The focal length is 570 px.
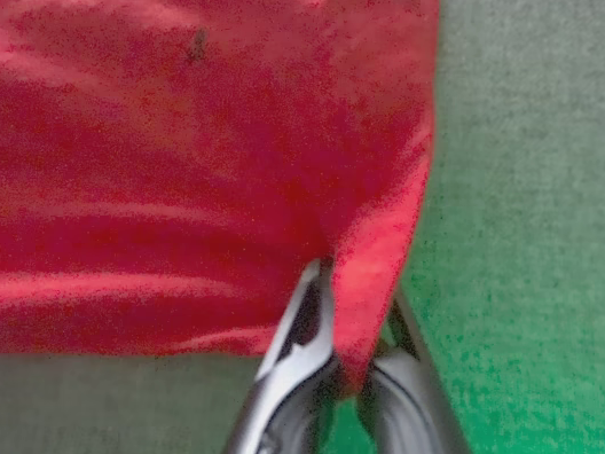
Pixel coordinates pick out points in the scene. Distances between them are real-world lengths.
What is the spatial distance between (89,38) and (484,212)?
0.270 ft

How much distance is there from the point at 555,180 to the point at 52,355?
98mm

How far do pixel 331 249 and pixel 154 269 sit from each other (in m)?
0.032

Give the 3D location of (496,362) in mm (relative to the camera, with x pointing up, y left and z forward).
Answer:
(-23, -33, 98)

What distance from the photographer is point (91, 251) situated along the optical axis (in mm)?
108

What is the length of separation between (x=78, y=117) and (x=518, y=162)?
84 millimetres

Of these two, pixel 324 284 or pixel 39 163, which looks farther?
pixel 39 163

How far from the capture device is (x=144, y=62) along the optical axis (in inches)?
4.25

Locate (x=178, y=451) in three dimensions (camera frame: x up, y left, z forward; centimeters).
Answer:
(-3.7, 2.1, 10.1)

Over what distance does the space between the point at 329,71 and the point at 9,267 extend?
6.9cm

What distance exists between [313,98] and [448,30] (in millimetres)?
41

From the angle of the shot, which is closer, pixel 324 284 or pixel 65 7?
pixel 324 284

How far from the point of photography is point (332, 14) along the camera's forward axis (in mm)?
102

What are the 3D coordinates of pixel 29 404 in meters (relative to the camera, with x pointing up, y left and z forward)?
(-0.031, 0.048, 0.105)

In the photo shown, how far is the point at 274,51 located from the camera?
0.334 feet

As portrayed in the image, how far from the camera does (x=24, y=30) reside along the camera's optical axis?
0.113 meters

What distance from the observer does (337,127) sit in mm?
99

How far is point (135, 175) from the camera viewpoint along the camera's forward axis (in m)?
0.108

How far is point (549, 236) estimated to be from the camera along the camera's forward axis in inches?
4.05

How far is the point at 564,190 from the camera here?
0.105 m
